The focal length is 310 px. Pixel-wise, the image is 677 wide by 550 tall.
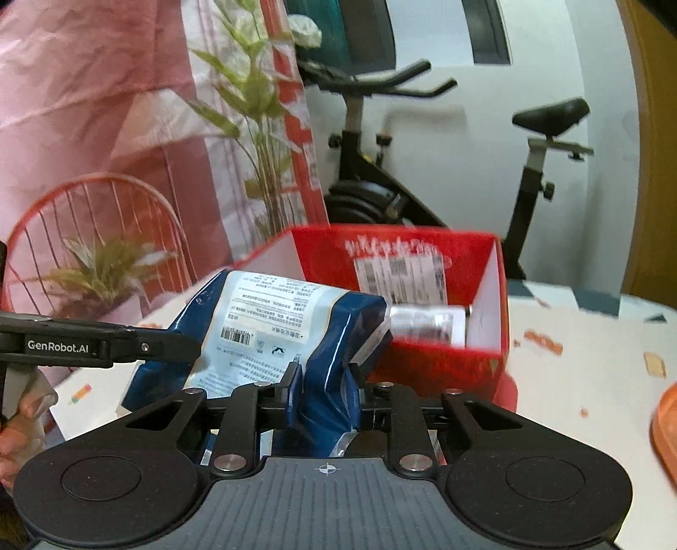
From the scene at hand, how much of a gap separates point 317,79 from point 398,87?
1.300 ft

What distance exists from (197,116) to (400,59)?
3.184 feet

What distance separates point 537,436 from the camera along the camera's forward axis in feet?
0.185

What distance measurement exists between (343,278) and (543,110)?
2.321 ft

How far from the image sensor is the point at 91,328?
121 millimetres

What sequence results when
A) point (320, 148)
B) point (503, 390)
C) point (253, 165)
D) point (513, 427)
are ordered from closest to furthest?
1. point (513, 427)
2. point (503, 390)
3. point (253, 165)
4. point (320, 148)

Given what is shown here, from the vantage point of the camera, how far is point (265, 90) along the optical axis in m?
0.704

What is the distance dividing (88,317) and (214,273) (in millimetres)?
319

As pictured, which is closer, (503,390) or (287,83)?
(503,390)

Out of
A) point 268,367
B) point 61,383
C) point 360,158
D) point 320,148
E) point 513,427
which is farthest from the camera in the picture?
point 320,148

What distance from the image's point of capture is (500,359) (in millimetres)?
181

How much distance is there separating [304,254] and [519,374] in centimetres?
35.3

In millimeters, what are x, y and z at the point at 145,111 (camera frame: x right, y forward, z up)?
(-344, 464, 356)

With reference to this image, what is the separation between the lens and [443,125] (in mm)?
997

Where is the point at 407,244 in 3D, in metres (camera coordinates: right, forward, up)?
(0.112, 0.408, 0.068)

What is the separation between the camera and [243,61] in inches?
24.45

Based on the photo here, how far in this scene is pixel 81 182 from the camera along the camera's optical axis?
399 millimetres

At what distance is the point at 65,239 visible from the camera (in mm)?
397

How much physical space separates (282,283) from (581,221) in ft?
4.029

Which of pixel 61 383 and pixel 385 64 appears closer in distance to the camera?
pixel 61 383

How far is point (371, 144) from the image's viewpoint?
953 mm

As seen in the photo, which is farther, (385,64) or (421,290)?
(385,64)

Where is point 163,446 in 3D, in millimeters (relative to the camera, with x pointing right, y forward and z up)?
(-35, 58, -33)
